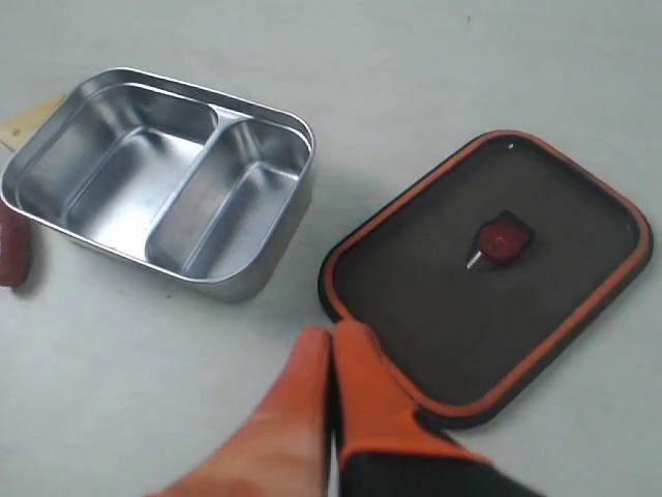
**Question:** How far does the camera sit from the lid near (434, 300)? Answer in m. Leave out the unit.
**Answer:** 0.357

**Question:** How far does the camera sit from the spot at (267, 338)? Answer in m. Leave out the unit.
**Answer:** 0.358

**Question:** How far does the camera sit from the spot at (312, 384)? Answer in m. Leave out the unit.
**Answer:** 0.088

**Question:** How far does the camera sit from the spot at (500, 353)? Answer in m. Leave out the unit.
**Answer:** 0.334

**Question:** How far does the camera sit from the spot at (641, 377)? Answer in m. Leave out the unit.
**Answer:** 0.320

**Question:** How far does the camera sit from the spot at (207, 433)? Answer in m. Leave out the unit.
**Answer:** 0.330

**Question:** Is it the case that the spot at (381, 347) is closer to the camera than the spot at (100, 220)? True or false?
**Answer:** true

